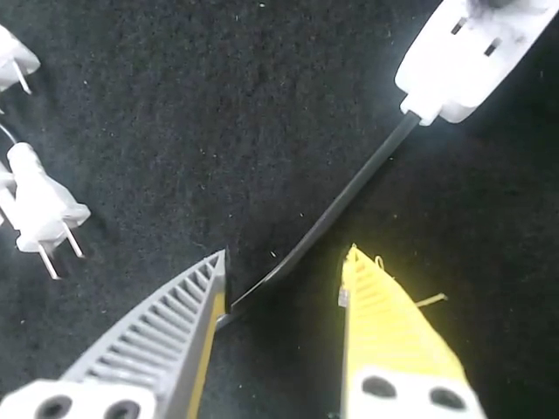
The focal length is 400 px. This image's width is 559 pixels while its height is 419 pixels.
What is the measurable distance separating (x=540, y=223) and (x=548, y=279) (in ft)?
0.059

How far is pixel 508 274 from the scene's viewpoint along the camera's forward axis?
0.127 meters

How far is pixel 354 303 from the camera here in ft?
0.332

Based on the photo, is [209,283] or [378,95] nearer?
[209,283]

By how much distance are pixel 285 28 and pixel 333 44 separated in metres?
0.019

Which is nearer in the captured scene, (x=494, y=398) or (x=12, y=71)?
(x=494, y=398)

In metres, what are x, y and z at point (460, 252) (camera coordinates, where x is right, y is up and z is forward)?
(0.062, -0.016, 0.130)

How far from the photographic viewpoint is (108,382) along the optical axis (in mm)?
74

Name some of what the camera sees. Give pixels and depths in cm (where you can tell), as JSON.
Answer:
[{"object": "black cable", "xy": [341, 209]}, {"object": "white socket", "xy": [463, 57], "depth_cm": 12.3}]

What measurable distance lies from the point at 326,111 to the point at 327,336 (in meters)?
0.078

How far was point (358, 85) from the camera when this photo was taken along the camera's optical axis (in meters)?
0.142

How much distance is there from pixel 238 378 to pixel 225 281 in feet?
0.132

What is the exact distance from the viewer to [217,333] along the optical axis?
0.136m

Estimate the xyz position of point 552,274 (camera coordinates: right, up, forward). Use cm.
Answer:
(8.9, -2.2, 12.5)

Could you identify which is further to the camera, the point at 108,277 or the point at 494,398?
the point at 108,277

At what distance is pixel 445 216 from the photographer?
0.132 metres

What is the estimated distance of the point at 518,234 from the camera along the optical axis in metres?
0.128

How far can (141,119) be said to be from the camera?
5.91 inches
